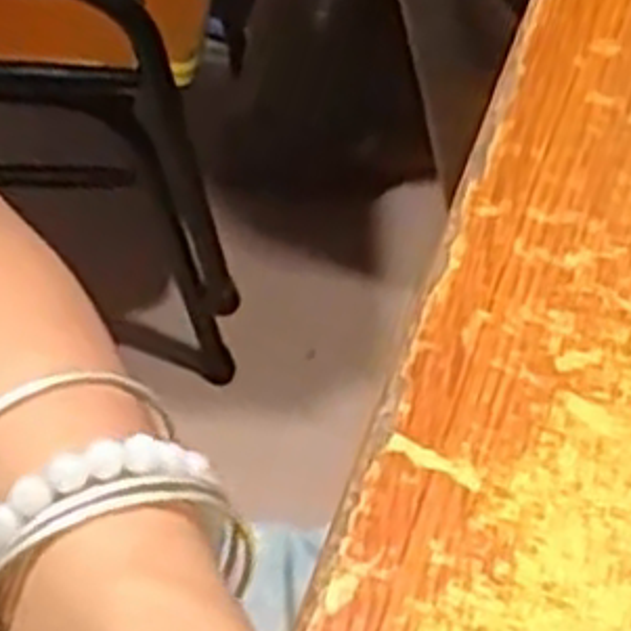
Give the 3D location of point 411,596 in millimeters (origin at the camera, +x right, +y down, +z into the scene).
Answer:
(24, 70, 339)

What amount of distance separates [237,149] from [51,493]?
0.943 metres

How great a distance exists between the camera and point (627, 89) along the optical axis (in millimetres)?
459

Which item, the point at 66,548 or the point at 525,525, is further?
the point at 525,525

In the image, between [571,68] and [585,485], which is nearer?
[585,485]

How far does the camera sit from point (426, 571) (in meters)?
0.344

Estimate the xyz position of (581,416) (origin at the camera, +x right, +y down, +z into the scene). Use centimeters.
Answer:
(7.4, 2.8, 37.7)

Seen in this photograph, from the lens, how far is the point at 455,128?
1036 millimetres

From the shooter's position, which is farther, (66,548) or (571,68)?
(571,68)

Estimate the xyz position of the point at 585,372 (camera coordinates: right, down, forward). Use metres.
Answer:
(0.077, 0.016, 0.385)

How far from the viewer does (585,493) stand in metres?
0.362

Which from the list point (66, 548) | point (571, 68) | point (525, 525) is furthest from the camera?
point (571, 68)

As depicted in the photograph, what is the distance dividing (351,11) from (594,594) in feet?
2.500

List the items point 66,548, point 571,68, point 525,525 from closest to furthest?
1. point 66,548
2. point 525,525
3. point 571,68

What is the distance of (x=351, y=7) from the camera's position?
1037 millimetres

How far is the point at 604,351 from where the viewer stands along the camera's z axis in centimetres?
39.0

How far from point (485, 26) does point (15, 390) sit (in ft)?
2.054

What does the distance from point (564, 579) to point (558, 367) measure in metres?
0.066

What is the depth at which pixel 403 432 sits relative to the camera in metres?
0.369

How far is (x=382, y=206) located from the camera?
1.139 meters

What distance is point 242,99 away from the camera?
3.800ft

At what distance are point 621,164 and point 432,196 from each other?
0.680 metres

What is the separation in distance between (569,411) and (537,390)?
0.011m
